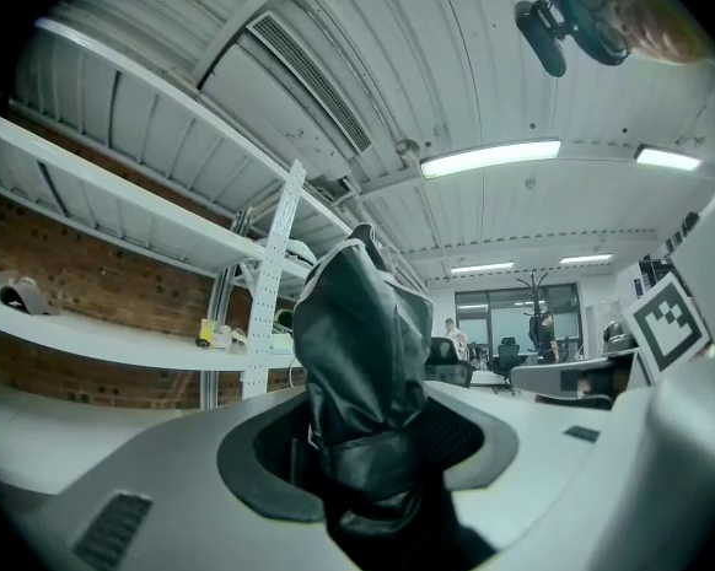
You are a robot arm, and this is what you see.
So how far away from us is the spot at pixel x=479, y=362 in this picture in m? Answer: 3.9 metres.
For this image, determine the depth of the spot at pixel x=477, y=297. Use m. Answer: 4.4 metres.
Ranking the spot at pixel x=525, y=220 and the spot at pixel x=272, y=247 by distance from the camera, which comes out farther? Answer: The spot at pixel x=525, y=220.
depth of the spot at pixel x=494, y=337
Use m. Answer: 3.9 metres.
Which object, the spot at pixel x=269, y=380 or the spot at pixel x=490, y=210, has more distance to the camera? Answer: The spot at pixel x=490, y=210.
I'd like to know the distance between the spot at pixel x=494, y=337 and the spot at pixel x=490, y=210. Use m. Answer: 3.3 metres.
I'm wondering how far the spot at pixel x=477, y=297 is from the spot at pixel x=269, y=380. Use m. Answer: 5.0 metres.
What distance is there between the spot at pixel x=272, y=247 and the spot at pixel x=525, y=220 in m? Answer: 3.4 metres.
